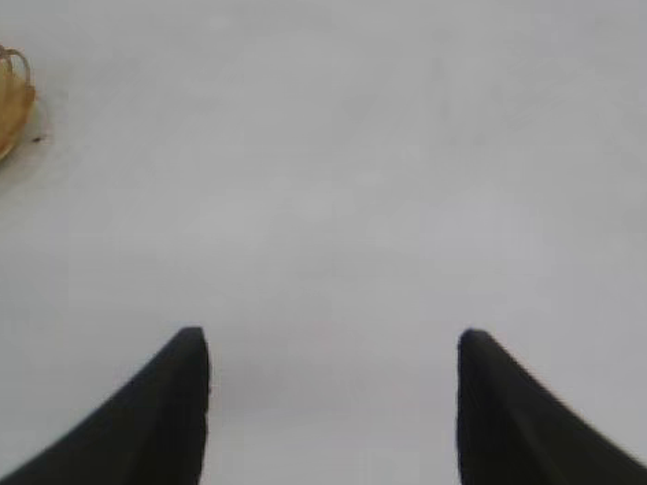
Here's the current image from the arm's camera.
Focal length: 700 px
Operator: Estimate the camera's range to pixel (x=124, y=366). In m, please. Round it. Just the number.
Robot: 0.37
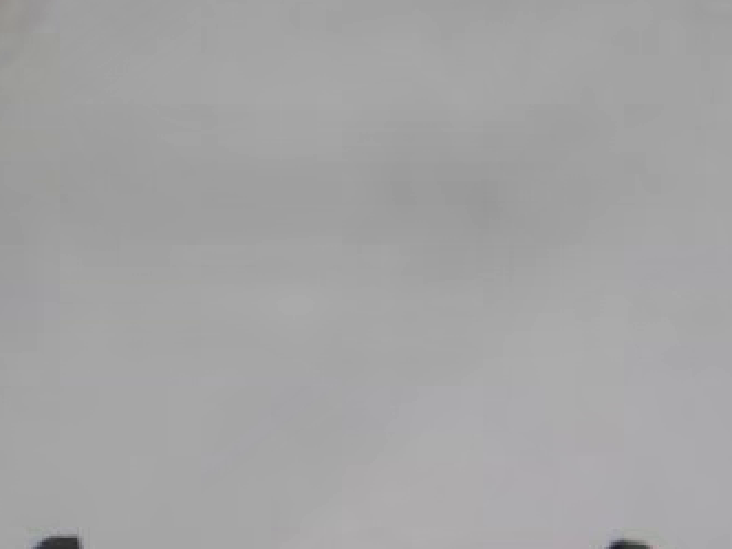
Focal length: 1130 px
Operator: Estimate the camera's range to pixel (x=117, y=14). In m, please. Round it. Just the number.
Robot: 0.42
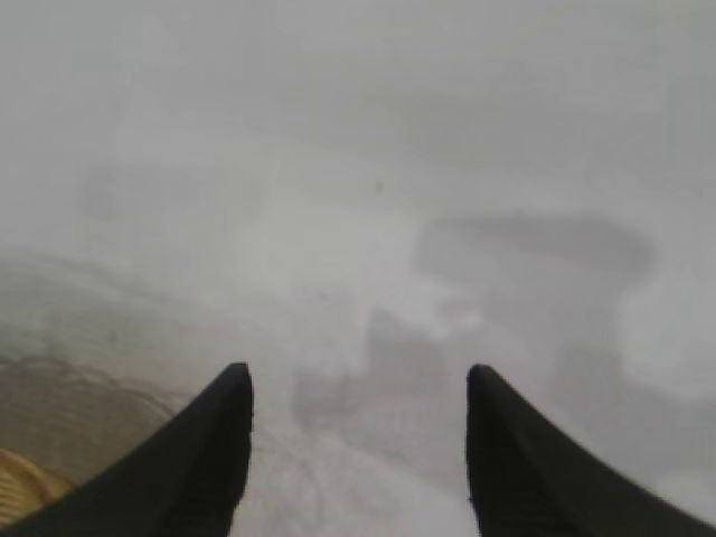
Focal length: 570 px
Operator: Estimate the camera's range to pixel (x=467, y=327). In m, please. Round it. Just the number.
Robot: 0.21
